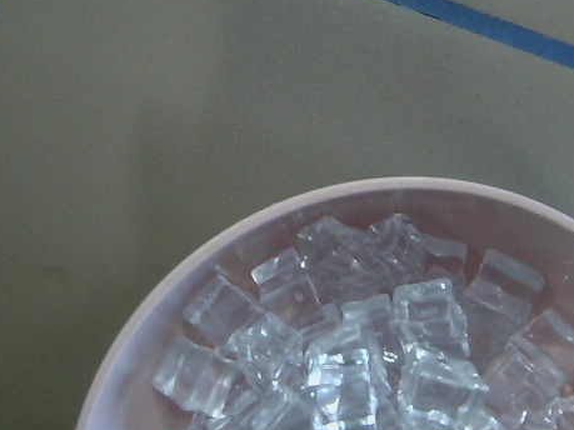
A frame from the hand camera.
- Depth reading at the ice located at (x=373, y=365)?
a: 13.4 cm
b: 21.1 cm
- b
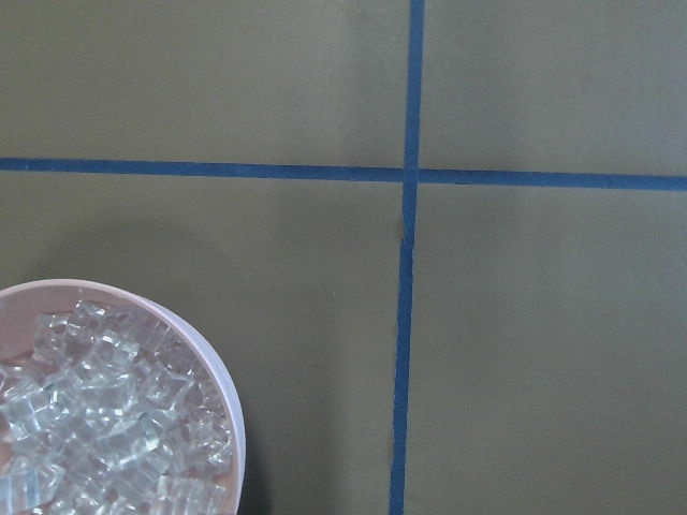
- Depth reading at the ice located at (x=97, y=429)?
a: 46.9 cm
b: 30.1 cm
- b
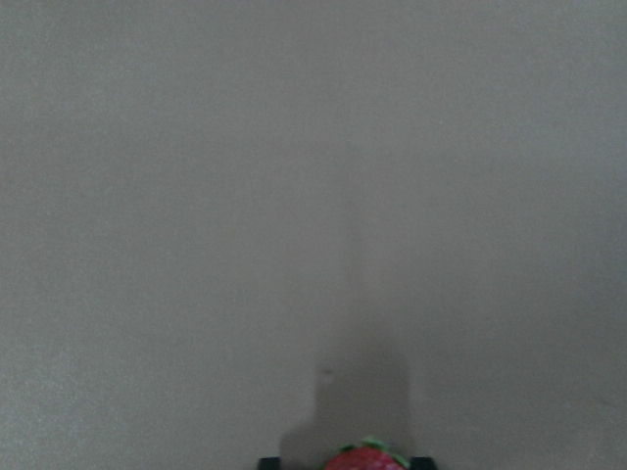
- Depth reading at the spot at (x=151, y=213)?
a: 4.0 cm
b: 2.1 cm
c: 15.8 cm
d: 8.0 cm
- c
